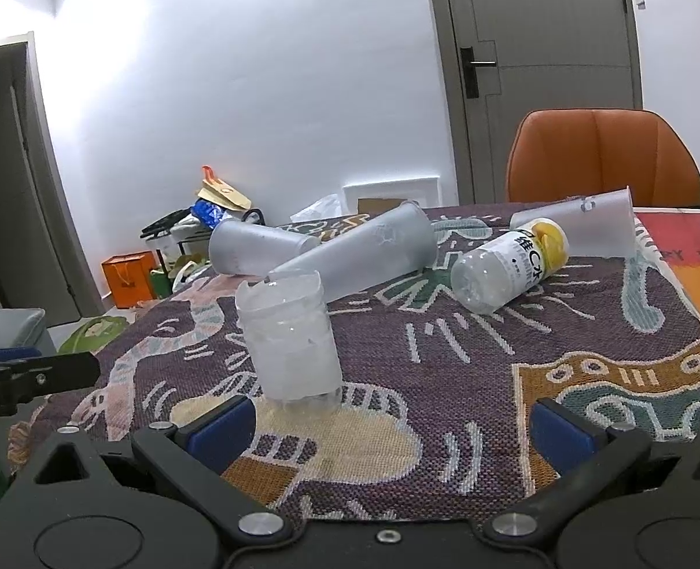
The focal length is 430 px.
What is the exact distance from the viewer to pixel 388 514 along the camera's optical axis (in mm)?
227

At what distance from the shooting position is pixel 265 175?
6.926 feet

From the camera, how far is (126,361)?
452mm

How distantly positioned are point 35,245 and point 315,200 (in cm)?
213.7

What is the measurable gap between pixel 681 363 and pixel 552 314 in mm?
135

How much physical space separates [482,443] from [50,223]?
3092 millimetres

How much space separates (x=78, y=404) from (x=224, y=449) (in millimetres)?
378

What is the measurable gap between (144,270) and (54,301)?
0.99 meters

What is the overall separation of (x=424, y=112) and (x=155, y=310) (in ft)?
5.14

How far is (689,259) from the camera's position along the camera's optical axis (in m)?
0.43

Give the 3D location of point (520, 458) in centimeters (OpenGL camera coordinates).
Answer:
(10.5, -10.9, -23.9)

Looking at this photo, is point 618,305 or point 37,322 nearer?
point 618,305

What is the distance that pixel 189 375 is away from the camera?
40.3 cm

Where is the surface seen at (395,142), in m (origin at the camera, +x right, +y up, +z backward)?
(0.198, 0.642, -1.874)

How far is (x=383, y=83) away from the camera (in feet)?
5.79

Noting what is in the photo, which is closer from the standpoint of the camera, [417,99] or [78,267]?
[417,99]

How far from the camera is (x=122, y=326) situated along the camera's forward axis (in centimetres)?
240.4

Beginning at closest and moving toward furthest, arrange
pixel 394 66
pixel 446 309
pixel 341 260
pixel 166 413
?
pixel 166 413 < pixel 446 309 < pixel 341 260 < pixel 394 66

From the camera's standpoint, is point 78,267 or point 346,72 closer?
point 346,72

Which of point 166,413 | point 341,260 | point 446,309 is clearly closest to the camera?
point 166,413

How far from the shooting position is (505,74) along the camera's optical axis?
1602 mm

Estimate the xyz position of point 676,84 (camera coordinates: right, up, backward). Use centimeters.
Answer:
(114.0, 73.6, -108.5)

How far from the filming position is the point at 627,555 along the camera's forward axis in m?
0.04
